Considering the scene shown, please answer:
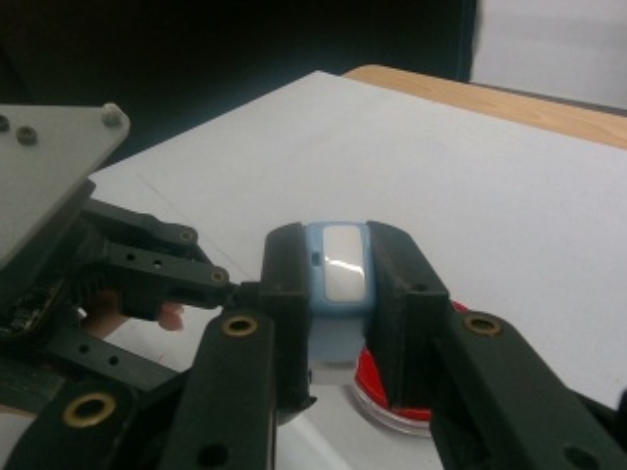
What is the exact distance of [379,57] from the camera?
1189mm

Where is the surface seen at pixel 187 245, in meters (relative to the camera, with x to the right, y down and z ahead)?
(-0.051, 0.004, 0.170)

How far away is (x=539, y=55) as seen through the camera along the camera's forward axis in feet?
4.859

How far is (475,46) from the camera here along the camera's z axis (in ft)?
5.208

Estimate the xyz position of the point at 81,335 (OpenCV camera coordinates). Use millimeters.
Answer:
(-76, 33, 137)

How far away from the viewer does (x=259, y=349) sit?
6.3 cm

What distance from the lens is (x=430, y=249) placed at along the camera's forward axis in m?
0.299

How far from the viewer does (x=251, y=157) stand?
436 millimetres

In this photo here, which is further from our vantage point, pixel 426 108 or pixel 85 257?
pixel 426 108

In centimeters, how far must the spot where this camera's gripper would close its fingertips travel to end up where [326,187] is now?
26.8

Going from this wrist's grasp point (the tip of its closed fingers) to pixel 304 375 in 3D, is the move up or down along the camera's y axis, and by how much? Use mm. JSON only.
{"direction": "down", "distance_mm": 19}

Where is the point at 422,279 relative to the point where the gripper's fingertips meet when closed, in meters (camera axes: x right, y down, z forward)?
(0.015, 0.002, -0.035)

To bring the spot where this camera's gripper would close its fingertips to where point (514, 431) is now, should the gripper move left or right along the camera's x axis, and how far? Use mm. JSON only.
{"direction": "right", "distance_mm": 19}

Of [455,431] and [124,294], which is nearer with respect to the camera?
[455,431]

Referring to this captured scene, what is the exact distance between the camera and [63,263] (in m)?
0.141

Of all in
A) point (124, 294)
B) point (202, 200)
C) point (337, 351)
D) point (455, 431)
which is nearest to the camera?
point (455, 431)

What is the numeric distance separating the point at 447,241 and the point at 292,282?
24.6 cm

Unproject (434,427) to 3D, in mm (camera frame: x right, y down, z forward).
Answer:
(22, 35, 78)

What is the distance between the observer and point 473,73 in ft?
5.399

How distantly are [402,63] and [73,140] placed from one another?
4.105 feet

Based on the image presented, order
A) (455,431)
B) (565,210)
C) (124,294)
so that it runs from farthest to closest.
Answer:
(565,210) → (124,294) → (455,431)

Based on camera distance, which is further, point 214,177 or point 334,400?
point 214,177

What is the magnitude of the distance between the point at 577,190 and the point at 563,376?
0.544 feet

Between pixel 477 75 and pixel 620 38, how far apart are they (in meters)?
0.445

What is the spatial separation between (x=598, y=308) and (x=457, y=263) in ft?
0.264

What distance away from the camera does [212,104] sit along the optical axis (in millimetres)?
1043

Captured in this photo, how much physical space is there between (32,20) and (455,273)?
972mm
